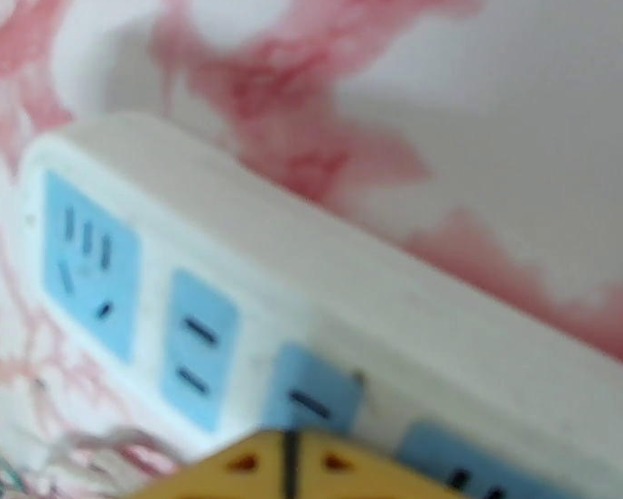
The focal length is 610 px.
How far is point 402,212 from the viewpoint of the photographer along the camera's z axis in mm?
108

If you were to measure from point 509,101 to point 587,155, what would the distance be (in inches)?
0.61

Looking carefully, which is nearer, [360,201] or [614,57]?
[614,57]

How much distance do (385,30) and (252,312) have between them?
2.05 inches

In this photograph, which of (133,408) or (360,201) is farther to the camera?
(133,408)

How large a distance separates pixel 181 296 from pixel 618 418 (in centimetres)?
7.0

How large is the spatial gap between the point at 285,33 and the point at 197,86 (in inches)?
1.04

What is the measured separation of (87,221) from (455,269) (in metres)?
0.067

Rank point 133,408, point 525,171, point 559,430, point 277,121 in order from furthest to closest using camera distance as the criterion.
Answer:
point 133,408 > point 277,121 > point 525,171 > point 559,430

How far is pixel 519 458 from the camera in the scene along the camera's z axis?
73 millimetres

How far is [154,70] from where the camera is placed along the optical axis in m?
0.132

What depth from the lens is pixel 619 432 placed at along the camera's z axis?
0.234 ft

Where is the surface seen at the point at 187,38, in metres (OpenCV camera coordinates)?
(-0.027, -0.045, 0.124)

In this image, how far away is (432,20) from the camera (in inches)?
3.66

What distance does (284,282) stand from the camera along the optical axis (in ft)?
0.283

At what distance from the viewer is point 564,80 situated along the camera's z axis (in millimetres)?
84

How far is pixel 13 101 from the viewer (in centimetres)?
17.4

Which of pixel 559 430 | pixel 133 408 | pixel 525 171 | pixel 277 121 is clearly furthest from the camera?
pixel 133 408

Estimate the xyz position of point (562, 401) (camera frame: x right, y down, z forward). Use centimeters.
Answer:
(3.4, 2.2, 7.5)

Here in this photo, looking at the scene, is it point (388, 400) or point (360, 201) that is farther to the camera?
point (360, 201)

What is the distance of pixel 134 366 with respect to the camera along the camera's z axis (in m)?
0.113

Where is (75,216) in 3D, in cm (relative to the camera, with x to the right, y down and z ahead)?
(-4.4, -0.5, 10.8)
